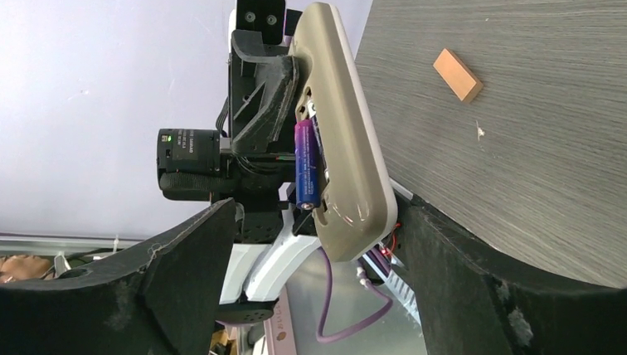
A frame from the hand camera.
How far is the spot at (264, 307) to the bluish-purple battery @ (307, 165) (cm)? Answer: That's roughly 45.1 centimetres.
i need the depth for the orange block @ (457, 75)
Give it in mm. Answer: About 399 millimetres.
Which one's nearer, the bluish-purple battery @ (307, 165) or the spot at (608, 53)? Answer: The bluish-purple battery @ (307, 165), I think.
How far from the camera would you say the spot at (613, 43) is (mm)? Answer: 273 millimetres, roughly.
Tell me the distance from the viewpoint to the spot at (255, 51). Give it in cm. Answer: The spot at (255, 51) sits about 24.9 centimetres away.
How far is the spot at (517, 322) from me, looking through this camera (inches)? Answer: Estimated at 2.5 inches.
